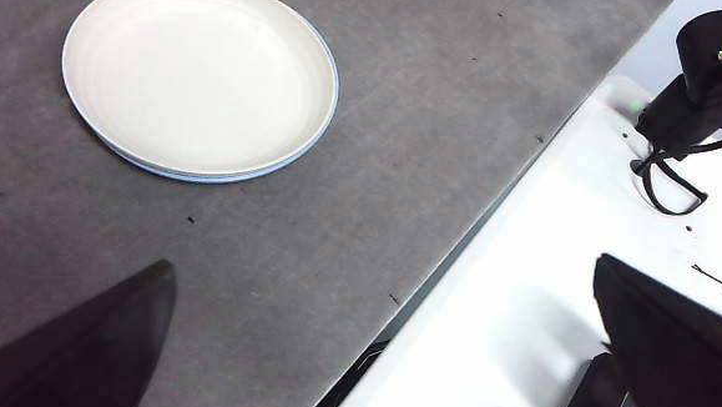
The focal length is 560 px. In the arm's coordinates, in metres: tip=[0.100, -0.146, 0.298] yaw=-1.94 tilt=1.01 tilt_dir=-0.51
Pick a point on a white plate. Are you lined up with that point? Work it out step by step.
White plate: at (197, 75)
Going straight down, the gripper lands: below the picture
Offset right in the picture ≈ -0.105 m
Offset up in the picture ≈ 0.278 m
Picture right, in the arm's axes = (cos(yaw), sin(yaw)) = (cos(-1.94), sin(-1.94)) = (-0.361, -0.933)
Picture up, in the arm's axes = (-sin(yaw), cos(yaw)) = (0.933, -0.361)
Move = offset right × picture right + offset up × picture up = -0.105 × (-0.361, -0.933) + 0.278 × (0.933, -0.361) = (0.297, -0.002) m
Target = tip + move = (0.100, -0.146) + (0.297, -0.002) = (0.397, -0.148) m
Distance to move = √(0.297² + (-0.002)²) = 0.297 m
Lined up (within 0.02 m)? 0.297 ≥ 0.02, so no
